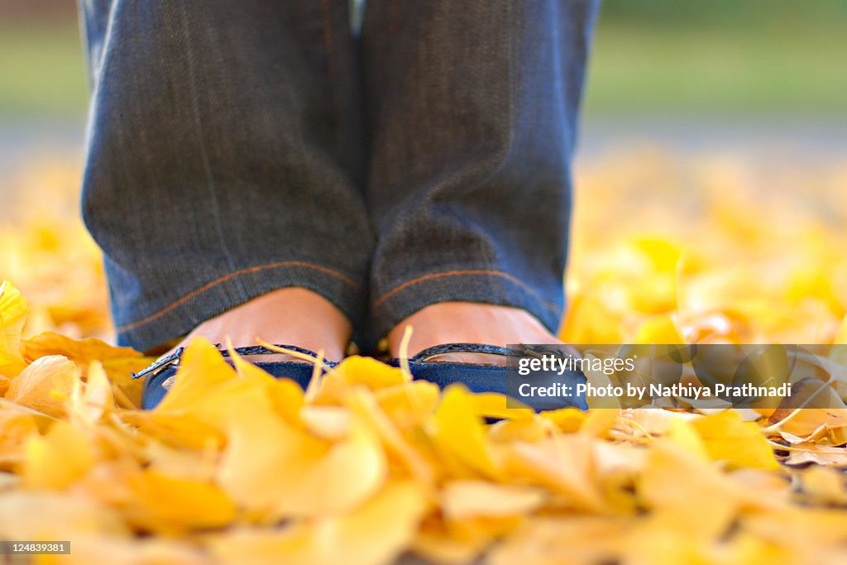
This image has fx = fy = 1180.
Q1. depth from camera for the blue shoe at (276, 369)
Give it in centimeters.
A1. 53.2

